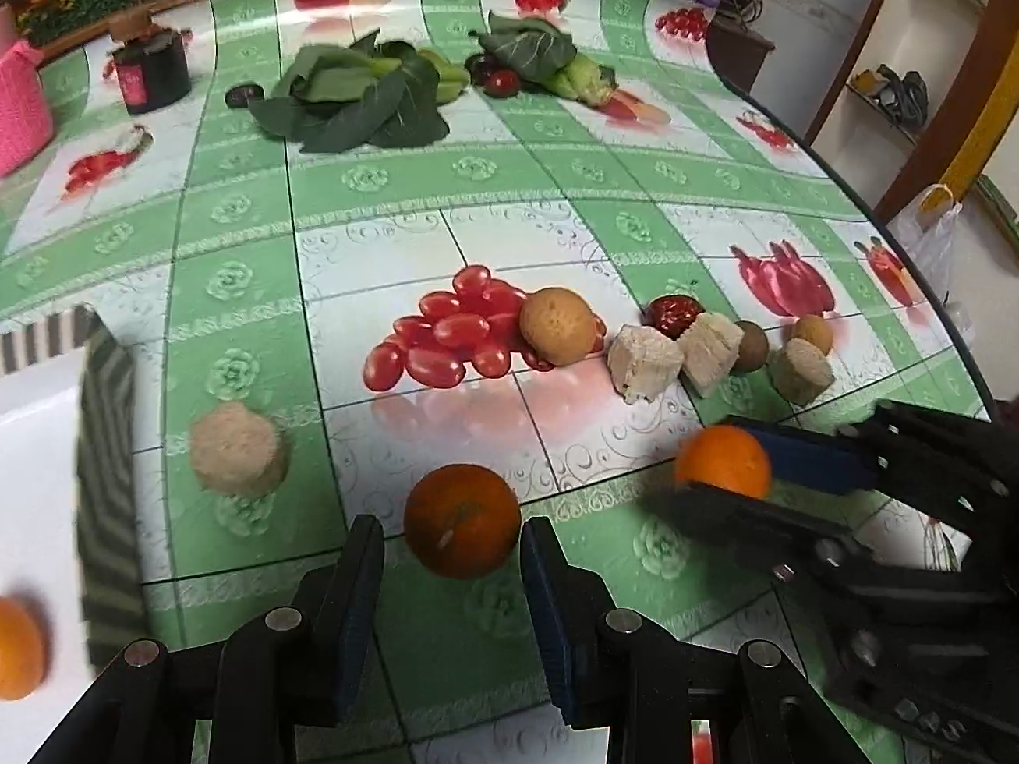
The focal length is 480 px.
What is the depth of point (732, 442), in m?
0.121
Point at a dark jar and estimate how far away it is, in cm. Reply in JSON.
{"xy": [150, 64], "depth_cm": 22.7}
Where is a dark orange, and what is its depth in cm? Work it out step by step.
Pixel: (461, 514)
Opposite edges: (404, 521), (520, 521)
Apparent size = 520 - 404 = 116 px
Real size ≈ 3.0 cm
Distance = focal length * real size / apparent size = 480 * 3.0 / 116 = 12.4 cm
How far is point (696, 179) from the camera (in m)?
0.263
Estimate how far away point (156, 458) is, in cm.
14.3
